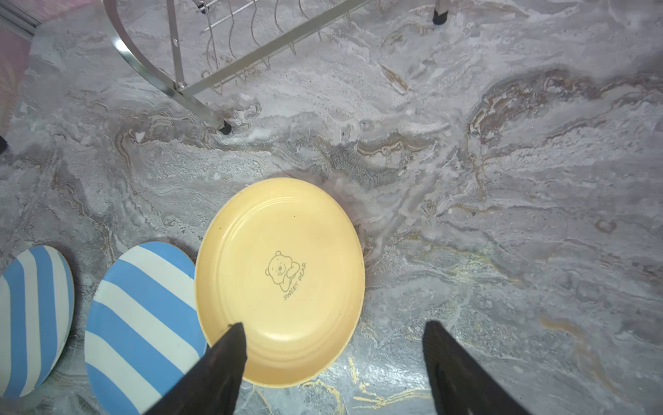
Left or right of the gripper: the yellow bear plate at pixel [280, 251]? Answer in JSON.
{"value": "left"}
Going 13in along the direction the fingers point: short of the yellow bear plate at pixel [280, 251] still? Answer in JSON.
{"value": false}
